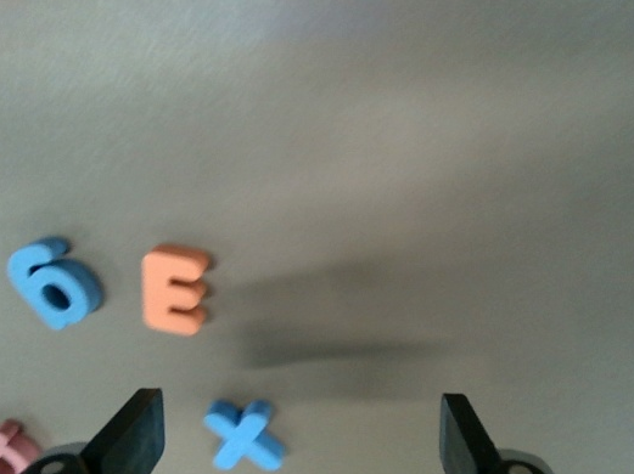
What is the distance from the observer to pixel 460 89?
13.3 centimetres

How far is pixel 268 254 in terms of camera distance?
0.16 metres

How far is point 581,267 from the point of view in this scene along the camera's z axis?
0.495 ft

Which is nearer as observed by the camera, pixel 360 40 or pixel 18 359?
pixel 360 40

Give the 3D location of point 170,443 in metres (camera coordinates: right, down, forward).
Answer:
(-0.065, 0.092, 0.211)

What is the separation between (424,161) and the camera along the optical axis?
143 mm

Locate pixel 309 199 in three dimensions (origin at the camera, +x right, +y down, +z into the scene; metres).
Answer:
(-0.002, -0.012, 0.154)

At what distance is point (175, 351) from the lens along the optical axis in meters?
0.19

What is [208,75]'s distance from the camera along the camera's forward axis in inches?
5.58

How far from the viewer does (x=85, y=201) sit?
16.5 cm

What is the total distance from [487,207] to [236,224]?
0.270ft

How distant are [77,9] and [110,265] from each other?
0.09 m

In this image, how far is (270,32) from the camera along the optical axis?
5.29 inches

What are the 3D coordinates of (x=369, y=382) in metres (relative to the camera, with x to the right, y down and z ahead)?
(0.020, 0.056, 0.182)

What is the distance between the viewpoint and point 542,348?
0.17 meters

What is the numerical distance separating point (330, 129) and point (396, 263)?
0.05 meters

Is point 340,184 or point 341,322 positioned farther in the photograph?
point 341,322

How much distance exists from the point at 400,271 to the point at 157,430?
0.09 metres

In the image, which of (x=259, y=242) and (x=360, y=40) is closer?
(x=360, y=40)

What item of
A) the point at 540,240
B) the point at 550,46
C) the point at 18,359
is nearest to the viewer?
the point at 550,46

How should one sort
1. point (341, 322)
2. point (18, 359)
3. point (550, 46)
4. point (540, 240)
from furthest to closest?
point (18, 359) > point (341, 322) > point (540, 240) > point (550, 46)

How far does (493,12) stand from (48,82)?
0.13 meters

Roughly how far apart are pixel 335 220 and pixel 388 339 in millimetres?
51
